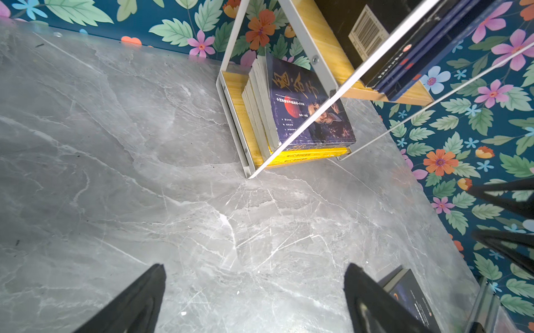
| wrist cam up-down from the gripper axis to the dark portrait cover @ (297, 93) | 5.1 cm up. |
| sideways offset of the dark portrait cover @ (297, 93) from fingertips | 8.0 cm to the right. |
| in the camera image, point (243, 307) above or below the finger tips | Below. |
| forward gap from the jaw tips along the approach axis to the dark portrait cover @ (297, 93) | 29.8 cm. |
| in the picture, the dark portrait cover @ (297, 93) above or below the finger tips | Above. |
